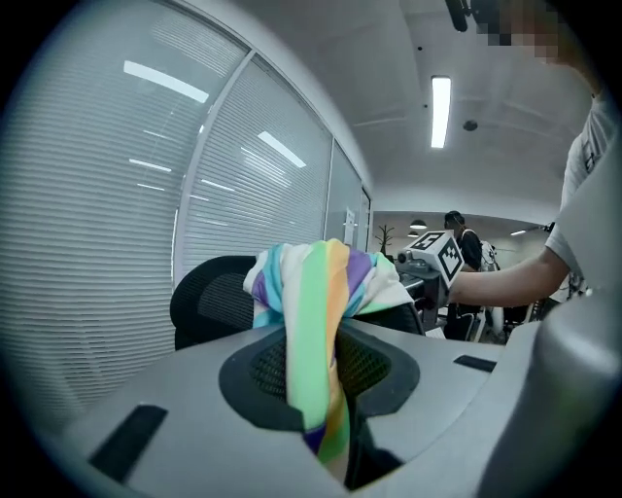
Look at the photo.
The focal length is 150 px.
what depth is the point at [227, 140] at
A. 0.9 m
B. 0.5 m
B. 0.5 m
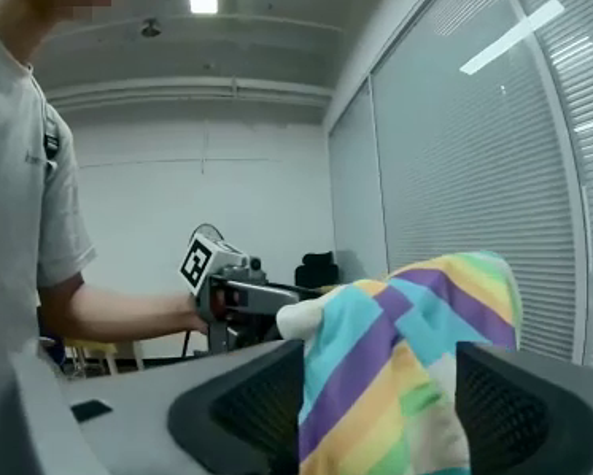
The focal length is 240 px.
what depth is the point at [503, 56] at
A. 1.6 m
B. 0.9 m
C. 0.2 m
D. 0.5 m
D. 0.5 m
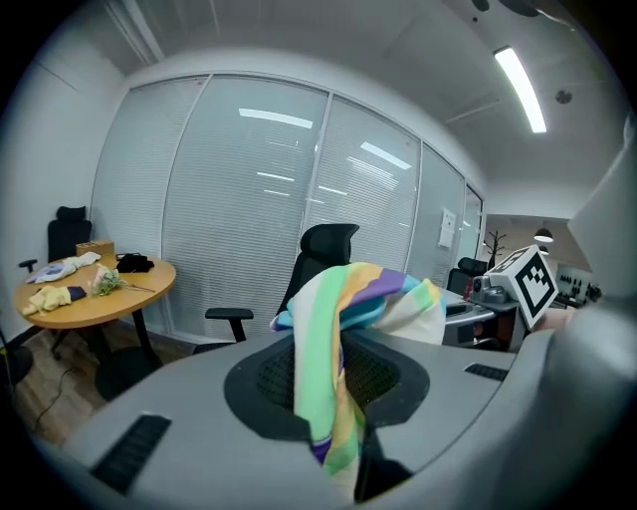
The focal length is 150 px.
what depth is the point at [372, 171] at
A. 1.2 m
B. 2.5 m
A. 1.2 m
